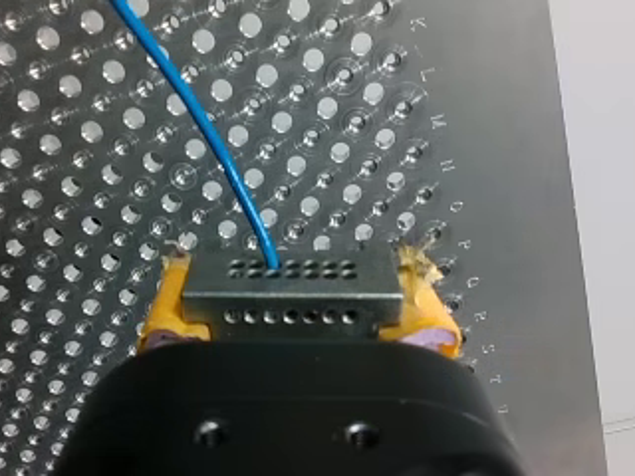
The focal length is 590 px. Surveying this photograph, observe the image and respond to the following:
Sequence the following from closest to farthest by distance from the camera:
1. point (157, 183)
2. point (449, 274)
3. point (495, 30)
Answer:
point (495, 30) → point (157, 183) → point (449, 274)

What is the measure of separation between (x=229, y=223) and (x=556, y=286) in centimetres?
15.8

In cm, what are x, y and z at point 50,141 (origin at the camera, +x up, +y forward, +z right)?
(4.2, 25.8, -11.7)

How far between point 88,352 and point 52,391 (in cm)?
3.6

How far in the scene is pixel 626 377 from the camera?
496 mm

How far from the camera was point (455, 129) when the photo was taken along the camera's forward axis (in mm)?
257

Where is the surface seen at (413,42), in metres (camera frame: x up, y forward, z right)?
(0.078, 0.242, 0.038)

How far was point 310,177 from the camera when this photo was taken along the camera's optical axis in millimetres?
265

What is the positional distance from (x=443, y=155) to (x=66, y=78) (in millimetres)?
164

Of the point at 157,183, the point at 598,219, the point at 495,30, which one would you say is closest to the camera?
the point at 495,30

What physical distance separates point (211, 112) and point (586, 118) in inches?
10.50

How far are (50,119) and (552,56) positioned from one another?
21.1 centimetres

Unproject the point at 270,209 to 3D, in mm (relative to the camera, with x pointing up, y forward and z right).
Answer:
(13, 271, -21)

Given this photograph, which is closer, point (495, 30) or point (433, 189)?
point (495, 30)

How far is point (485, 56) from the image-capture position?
244 millimetres

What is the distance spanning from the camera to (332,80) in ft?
0.812

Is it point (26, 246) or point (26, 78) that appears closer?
point (26, 78)

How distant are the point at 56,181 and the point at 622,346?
0.432m

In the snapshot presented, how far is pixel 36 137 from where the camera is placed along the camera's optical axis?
0.843 ft

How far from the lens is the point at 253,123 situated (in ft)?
0.836

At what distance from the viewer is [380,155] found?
0.261 metres

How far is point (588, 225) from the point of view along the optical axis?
1.429ft

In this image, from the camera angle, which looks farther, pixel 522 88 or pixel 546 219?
pixel 546 219
